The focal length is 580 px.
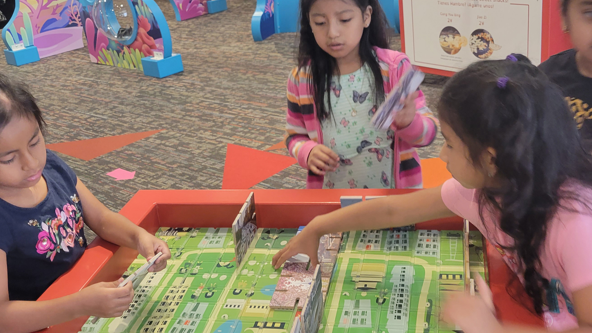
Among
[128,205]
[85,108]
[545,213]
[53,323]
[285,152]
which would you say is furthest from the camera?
[85,108]

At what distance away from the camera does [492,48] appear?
2804mm

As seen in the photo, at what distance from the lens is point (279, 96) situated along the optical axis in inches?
132

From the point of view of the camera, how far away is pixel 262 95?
3.40 meters

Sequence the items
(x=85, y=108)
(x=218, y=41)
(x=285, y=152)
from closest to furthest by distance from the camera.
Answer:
1. (x=285, y=152)
2. (x=85, y=108)
3. (x=218, y=41)

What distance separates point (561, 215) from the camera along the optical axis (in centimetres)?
76

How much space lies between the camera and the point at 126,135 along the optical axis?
3.05 meters

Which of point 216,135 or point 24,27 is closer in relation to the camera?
point 216,135

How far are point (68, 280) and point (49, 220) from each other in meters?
0.12

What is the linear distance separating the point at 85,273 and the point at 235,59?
3.25 meters

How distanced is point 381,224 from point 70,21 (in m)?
4.91

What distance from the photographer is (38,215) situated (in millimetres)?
1071

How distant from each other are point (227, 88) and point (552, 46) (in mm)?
1864

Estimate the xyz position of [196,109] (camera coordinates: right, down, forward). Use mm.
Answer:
(-572, -327, 3332)

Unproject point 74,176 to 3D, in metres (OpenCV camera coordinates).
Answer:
(-0.47, 0.02, 1.23)

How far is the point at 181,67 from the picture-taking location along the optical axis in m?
4.07

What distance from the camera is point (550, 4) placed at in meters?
2.50

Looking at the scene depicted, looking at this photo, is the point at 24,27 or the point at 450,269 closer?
the point at 450,269

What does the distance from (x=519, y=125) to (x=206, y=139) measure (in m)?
2.28

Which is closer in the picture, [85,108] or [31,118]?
[31,118]

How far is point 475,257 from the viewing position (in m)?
1.03

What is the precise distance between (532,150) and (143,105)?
9.92 feet

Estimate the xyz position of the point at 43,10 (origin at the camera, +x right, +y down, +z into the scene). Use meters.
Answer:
(-2.15, -1.32, 4.91)
